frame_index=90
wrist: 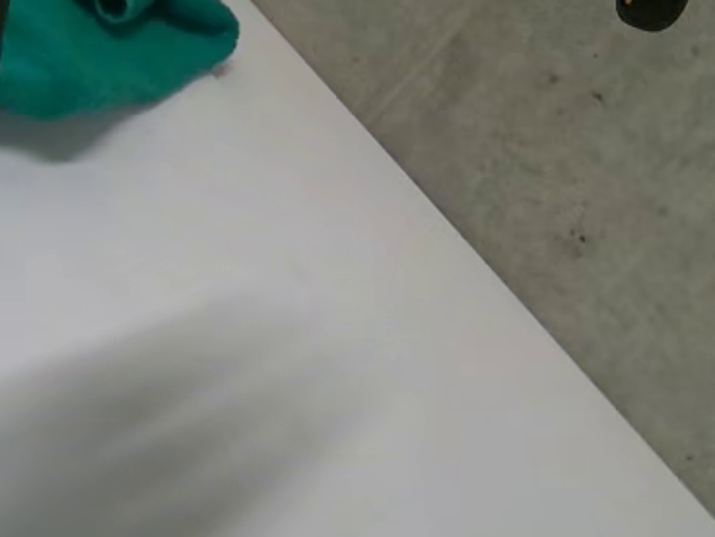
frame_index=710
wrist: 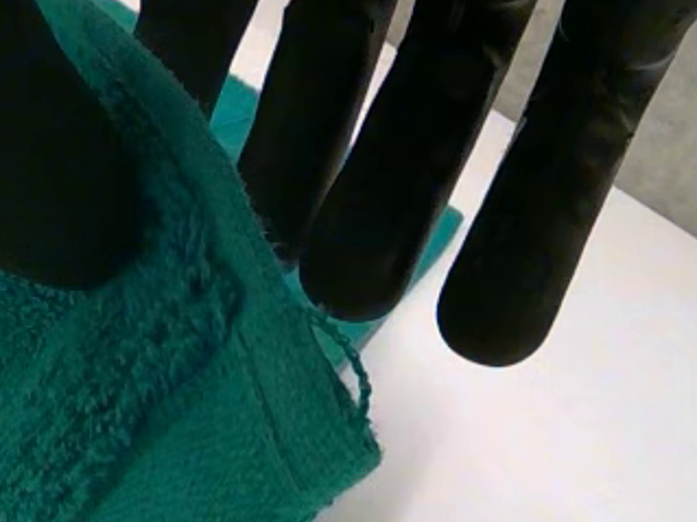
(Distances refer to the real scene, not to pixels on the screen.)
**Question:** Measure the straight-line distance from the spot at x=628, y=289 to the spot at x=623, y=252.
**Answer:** Measured point to point, the spot at x=628, y=289 and the spot at x=623, y=252 are 0.056 m apart.

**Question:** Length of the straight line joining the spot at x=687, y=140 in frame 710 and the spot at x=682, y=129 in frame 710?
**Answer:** A straight line from the spot at x=687, y=140 in frame 710 to the spot at x=682, y=129 in frame 710 would be 0.008 m long.

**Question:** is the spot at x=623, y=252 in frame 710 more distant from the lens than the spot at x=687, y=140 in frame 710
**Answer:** no

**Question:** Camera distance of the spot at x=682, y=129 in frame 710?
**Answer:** Measured from the camera, the spot at x=682, y=129 in frame 710 is 0.628 m away.

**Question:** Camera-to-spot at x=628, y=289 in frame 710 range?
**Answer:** The estimated depth of the spot at x=628, y=289 in frame 710 from the camera is 0.486 m.

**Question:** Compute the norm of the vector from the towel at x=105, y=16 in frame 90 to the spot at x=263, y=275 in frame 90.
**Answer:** The distance of the towel at x=105, y=16 in frame 90 from the spot at x=263, y=275 in frame 90 is about 0.193 m.

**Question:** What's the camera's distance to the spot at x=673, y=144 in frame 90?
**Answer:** Along the camera's viewing axis, the spot at x=673, y=144 in frame 90 is 0.600 m out.

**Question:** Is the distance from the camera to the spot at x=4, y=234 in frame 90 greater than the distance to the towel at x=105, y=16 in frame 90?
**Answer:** no

